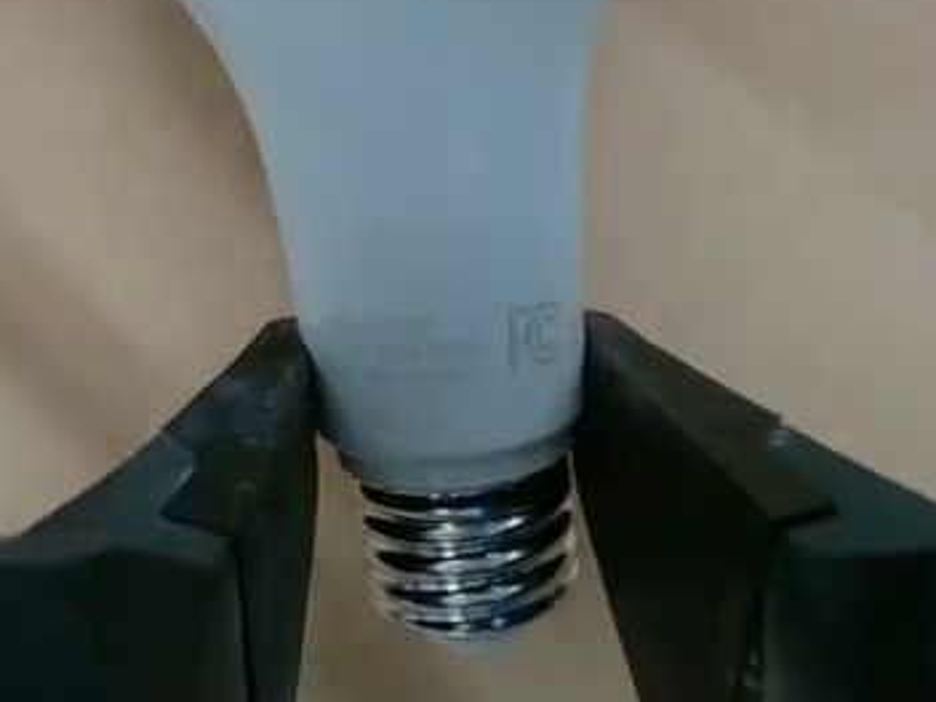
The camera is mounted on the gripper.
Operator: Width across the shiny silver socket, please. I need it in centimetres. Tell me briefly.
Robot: I'd say 2.3 centimeters.
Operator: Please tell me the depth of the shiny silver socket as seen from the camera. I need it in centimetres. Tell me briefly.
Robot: Around 9.3 centimeters.
